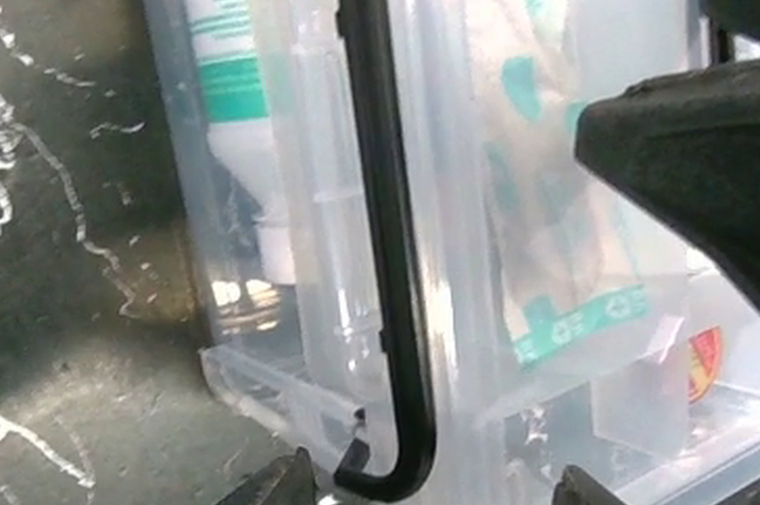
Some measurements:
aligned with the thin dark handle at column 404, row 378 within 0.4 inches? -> No.
